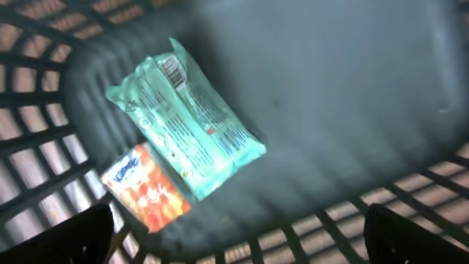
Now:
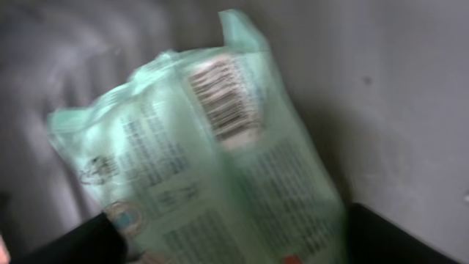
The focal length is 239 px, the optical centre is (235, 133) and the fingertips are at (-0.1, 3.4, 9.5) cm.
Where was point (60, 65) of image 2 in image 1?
[93, 67]
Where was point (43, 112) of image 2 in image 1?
[87, 89]
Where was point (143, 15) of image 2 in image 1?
[131, 41]
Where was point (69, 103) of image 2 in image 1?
[98, 84]
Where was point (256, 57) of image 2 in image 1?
[181, 55]
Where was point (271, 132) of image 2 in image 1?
[192, 82]
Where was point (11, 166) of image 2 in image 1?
[76, 114]
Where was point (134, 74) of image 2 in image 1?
[137, 67]
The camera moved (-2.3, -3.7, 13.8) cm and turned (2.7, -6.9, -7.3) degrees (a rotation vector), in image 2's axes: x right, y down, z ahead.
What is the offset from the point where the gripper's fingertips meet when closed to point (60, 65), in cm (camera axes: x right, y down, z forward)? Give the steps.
Match in image 1: (93, 67)
Lens distortion: small
Corrected for the turn = (93, 67) rotated by (-2.7, 6.9, 7.3) degrees = (139, 68)
Parallax in x = 139 − 60 = 79 px
Pixels from centre = 139 − 235 = -96 px
Depth = (focal length × move right − pixels from centre × move ahead) / parallax = (239 × (-2.3) − (-96) × 13.8) / 79 = (-549.7 − (-1324.8)) / 79 = 775.1 / 79 = 9.8 cm
Right of the camera ≈ -7.3 cm
Down from the camera ≈ -2.8 cm
Offset = (right, down, depth) − fingertips = (-7.3, -2.8, 9.8) − (-0.1, 3.4, 9.5) = (-7.2, -6.2, 0.3) cm
Between the fingers? no
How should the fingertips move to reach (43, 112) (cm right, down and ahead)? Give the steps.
Match in image 1: (87, 89)
Lens distortion: small
Corrected for the turn = (87, 89) rotated by (-2.7, 6.9, 7.3) degrees = (131, 88)
Parallax in x = 131 − 43 = 88 px
Pixels from centre = 131 − 235 = -104 px
Depth = (focal length × move right − pixels from centre × move ahead) / parallax = (239 × (-2.3) − (-104) × 13.8) / 88 = (-549.7 − (-1435.2)) / 88 = 885.5 / 88 = 10.1 cm
Right of the camera = (x − centre x) × depth / focal length = (43 − 235) × 10.1 / 239 = -8.1 cm
Down from the camera = (y − centre y) × depth / focal length = (112 − 133) × 10.1 / 239 = -0.9 cm
Offset = (right, down, depth) − fingertips = (-8.1, -0.9, 10.1) − (-0.1, 3.4, 9.5) = (-8.0, -4.3, 0.6) cm
Between the fingers? no
